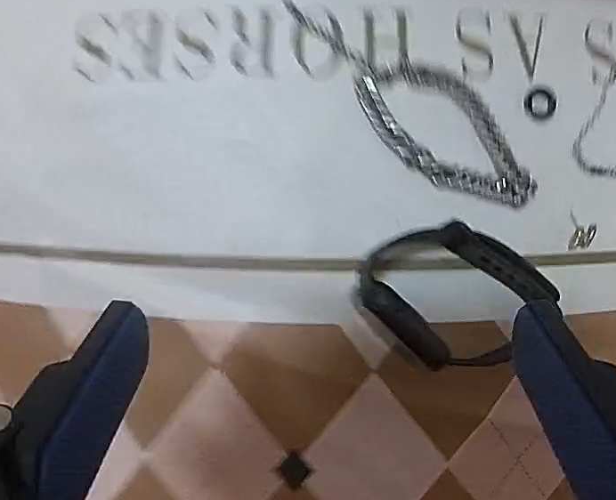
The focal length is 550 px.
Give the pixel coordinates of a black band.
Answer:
(449,292)

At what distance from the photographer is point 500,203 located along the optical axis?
20.3 centimetres

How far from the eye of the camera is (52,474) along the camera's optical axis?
0.072 metres

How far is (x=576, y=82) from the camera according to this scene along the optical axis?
0.202 metres

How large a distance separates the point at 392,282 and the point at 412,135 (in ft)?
0.187

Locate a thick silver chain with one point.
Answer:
(440, 132)

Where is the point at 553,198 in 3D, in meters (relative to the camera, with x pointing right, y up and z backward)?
(0.098, 0.018, -0.203)

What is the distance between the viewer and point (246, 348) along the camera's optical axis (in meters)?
0.207

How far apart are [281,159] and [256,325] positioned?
2.52 inches

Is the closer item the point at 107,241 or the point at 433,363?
the point at 433,363

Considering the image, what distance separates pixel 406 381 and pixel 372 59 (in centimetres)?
12.7

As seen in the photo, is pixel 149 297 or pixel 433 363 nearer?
pixel 433 363

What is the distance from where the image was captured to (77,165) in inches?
8.27

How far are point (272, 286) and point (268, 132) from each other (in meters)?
0.059

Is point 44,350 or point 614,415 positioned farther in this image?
point 44,350

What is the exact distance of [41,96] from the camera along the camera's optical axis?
211mm

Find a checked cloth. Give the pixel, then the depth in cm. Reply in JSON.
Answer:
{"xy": [288, 407], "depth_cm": 20.7}

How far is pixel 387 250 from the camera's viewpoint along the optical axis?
205 millimetres

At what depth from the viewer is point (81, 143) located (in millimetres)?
210

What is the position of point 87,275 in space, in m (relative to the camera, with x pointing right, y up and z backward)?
(-0.089, -0.013, -0.210)
